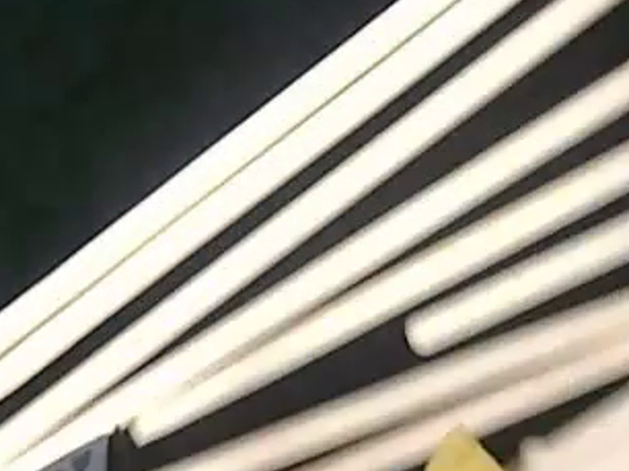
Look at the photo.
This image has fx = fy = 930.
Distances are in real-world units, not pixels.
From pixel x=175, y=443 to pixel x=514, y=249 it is 66 millimeters.
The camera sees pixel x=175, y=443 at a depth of 160 millimeters.
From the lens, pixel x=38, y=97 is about 150 millimeters away.
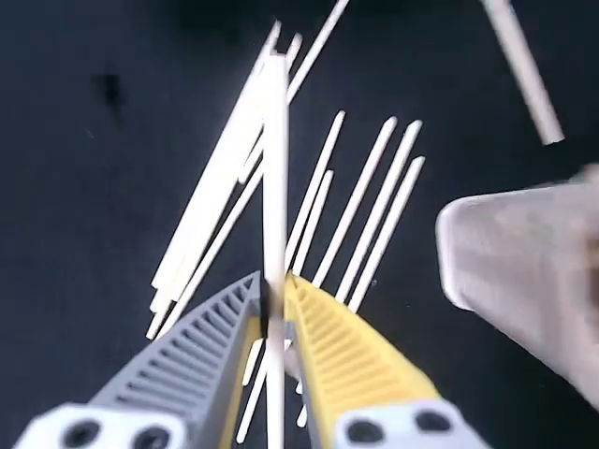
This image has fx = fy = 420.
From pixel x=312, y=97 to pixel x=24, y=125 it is 205 millimeters.
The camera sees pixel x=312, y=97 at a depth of 281 millimeters.
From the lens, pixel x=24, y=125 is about 304 millimeters away.
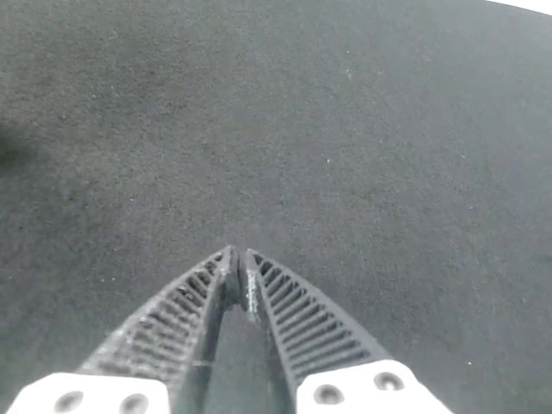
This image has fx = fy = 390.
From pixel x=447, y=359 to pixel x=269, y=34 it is 220 millimeters.
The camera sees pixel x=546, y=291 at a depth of 217 millimeters.
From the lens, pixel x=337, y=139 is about 234 millimeters away.
